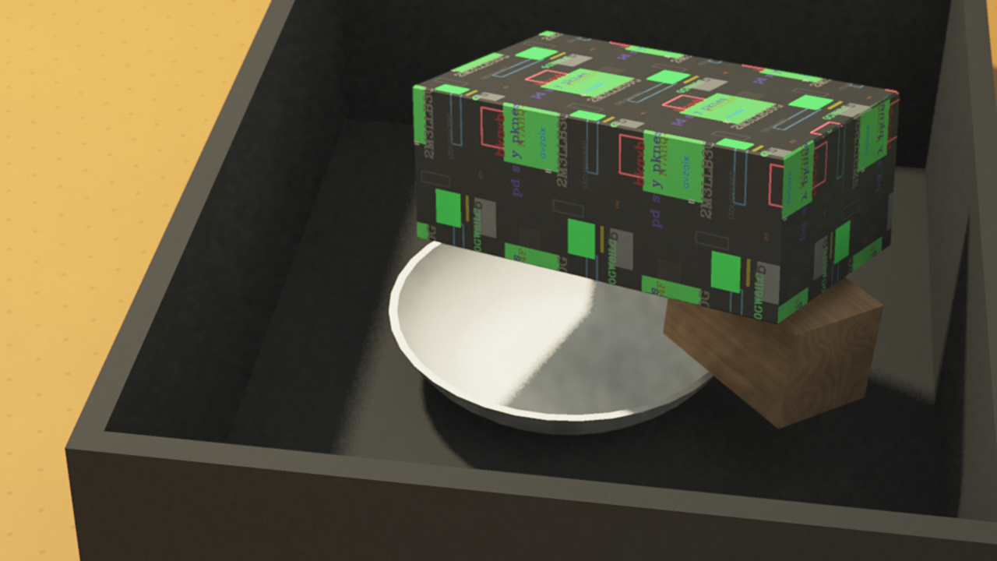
The bowl near (538, 344) or the box near (657, 171), which one's closer? Reply in plain English.
=> For the box near (657, 171) versus the bowl near (538, 344), closer to the camera is the box.
farther from camera: the spot at pixel (14, 49) or the spot at pixel (698, 163)? Reply in plain English.
=> Looking at the spot at pixel (14, 49) and the spot at pixel (698, 163), the one further back is the spot at pixel (14, 49).
Is the spot at pixel (572, 86) nearer than 200cm to the camera or not? (yes/no)
=> yes
